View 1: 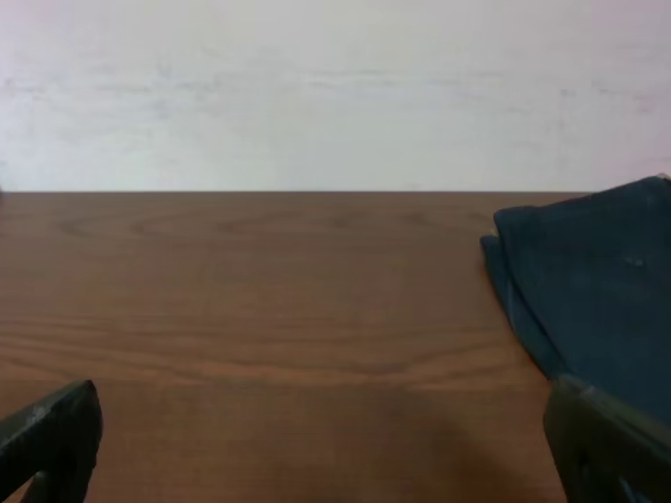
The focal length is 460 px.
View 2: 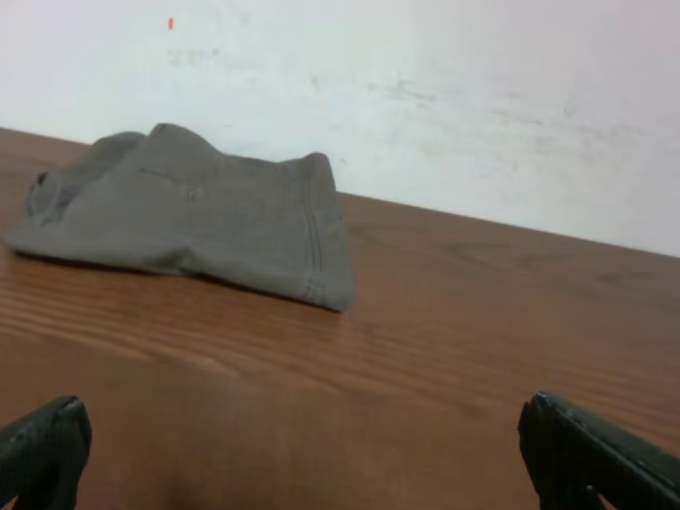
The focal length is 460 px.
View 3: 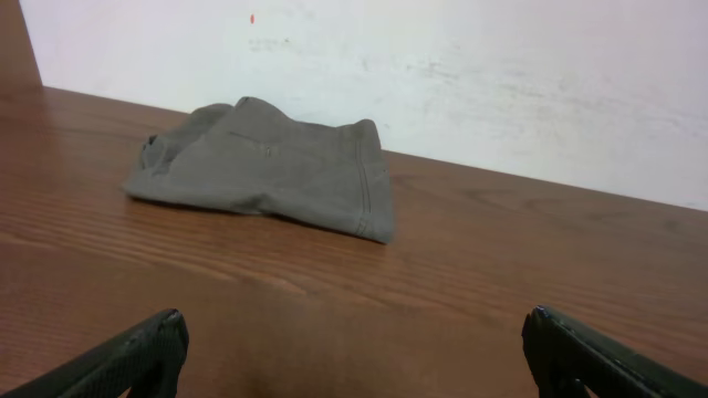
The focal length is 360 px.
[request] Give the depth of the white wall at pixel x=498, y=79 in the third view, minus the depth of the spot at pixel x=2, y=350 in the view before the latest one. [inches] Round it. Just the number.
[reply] 10
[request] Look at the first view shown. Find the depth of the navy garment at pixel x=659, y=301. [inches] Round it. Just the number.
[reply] 14
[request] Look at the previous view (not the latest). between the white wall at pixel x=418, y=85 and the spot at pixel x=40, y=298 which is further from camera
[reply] white wall at pixel x=418, y=85
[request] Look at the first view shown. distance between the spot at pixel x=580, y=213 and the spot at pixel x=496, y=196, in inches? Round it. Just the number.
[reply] 6
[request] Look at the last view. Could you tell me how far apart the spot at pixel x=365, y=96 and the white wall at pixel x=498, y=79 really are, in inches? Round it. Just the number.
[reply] 8
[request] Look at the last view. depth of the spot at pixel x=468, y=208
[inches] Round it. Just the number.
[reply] 19
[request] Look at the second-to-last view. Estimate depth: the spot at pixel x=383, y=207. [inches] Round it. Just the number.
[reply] 23
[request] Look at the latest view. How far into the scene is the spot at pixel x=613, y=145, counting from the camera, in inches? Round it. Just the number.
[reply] 23
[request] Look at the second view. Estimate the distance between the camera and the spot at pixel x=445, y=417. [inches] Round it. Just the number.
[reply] 13
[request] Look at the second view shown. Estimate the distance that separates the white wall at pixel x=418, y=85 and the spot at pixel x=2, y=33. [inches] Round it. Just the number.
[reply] 18
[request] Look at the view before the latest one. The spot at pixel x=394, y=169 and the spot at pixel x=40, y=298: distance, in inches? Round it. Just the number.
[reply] 16
